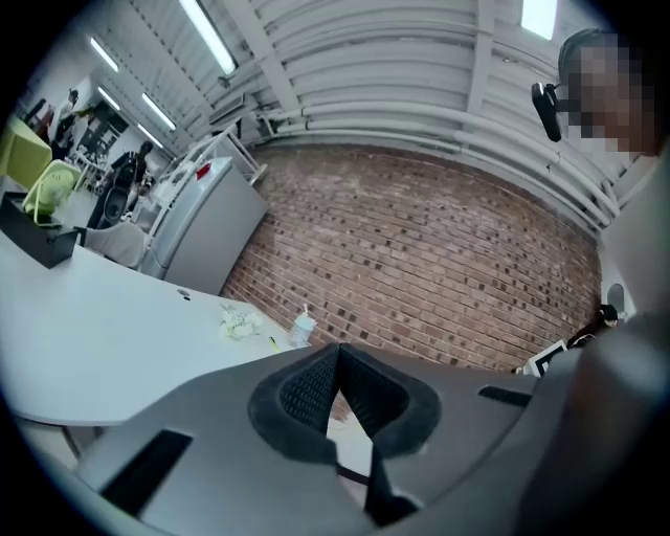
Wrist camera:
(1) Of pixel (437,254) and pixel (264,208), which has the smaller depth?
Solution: pixel (437,254)
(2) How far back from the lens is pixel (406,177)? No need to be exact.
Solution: 115 cm
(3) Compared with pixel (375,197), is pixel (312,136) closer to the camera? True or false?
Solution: false
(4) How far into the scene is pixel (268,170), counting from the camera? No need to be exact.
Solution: 166 cm
